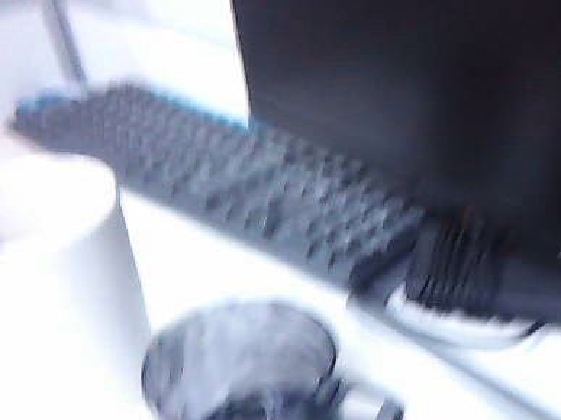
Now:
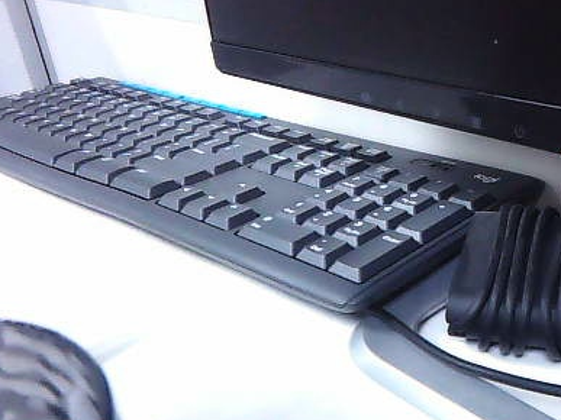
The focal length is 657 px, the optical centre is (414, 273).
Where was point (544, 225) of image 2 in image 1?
[461, 244]
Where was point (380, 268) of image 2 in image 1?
[365, 265]
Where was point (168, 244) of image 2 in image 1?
[218, 239]
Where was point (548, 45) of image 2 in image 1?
[455, 158]
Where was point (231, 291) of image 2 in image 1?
[268, 275]
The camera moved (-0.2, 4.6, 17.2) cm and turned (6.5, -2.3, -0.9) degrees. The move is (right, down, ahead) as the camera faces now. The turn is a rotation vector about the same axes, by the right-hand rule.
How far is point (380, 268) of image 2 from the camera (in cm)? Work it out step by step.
Same point in image 1: (365, 265)
Lens distortion: small
Corrected for the turn = (365, 265) rotated by (-6.5, 2.3, 0.9) degrees = (391, 339)
Parallax in y = 339 - 268 = 71 px
Pixels from centre = 339 - 273 = 66 px
Depth = (focal length * move down - pixels from centre * move ahead) / parallax = (657 * 4.6 - 66 * 17.2) / 71 = (3022.2 - 1135.2) / 71 = 1887 / 71 = 26.6 cm
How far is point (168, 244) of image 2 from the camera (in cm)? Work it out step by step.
Same point in image 1: (218, 239)
Lens distortion: small
Corrected for the turn = (218, 239) rotated by (-6.5, 2.3, 0.9) degrees = (246, 311)
Parallax in x = 246 - 168 = 78 px
Pixels from centre = 246 - 414 = -168 px
Depth = (focal length * move right - pixels from centre * move ahead) / parallax = (657 * (-0.2) - (-168) * 17.2) / 78 = (-131.4 - (-2889.6)) / 78 = 2758.2 / 78 = 35.4 cm
